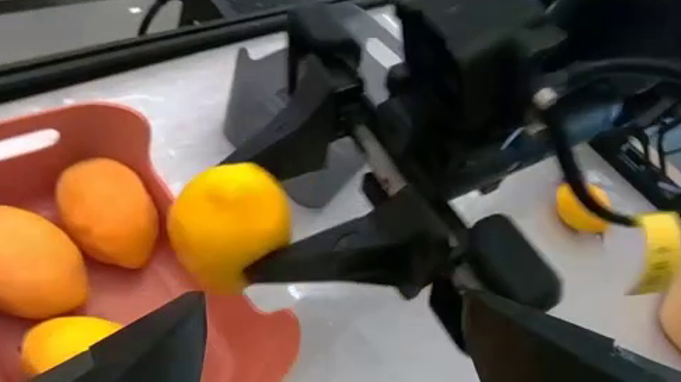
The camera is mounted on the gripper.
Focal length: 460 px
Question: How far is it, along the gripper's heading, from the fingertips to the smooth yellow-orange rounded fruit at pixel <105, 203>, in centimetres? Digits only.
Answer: 17.2

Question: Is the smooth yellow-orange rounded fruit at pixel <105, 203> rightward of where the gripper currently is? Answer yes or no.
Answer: No.

